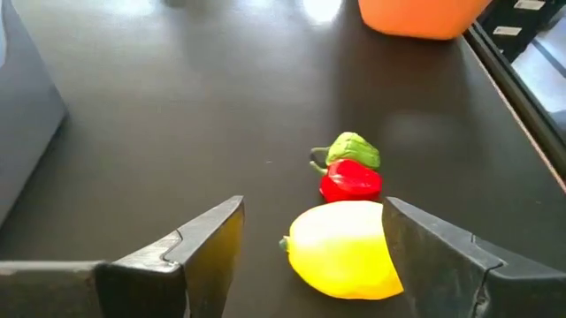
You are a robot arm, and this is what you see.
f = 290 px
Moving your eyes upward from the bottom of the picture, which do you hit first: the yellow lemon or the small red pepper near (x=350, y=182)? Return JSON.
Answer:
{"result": "the yellow lemon"}
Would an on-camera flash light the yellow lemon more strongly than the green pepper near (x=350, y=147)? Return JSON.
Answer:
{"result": "yes"}
